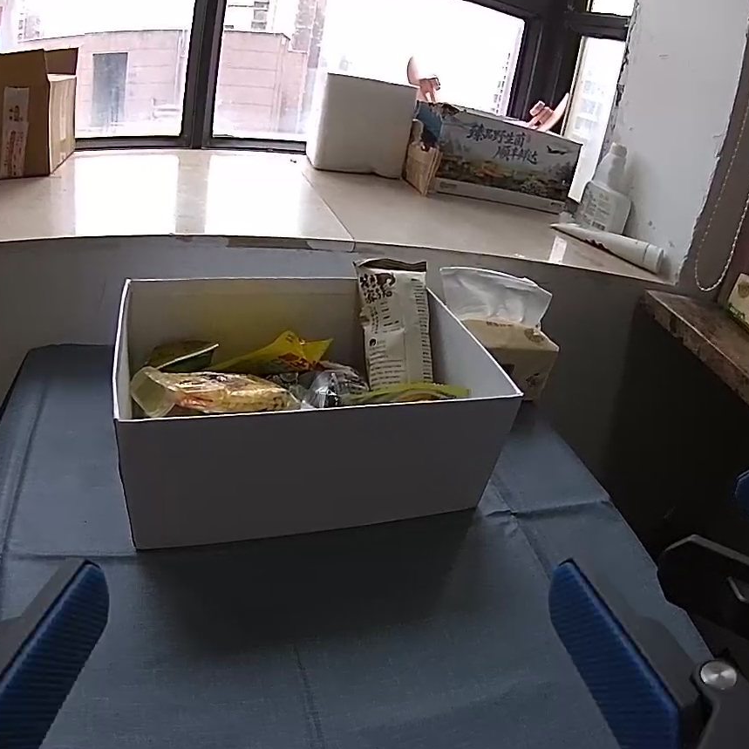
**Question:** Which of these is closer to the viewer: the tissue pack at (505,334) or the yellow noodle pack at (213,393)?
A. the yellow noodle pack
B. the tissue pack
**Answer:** A. the yellow noodle pack

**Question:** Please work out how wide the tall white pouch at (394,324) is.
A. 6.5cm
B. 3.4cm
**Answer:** A. 6.5cm

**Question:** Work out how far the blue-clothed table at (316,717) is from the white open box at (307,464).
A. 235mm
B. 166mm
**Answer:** B. 166mm

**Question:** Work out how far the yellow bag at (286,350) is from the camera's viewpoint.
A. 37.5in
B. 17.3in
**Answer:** B. 17.3in

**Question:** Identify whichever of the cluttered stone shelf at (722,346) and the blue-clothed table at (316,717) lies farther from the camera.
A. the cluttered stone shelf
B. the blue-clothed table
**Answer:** A. the cluttered stone shelf

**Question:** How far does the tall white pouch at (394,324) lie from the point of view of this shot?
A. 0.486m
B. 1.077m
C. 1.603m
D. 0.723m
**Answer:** A. 0.486m

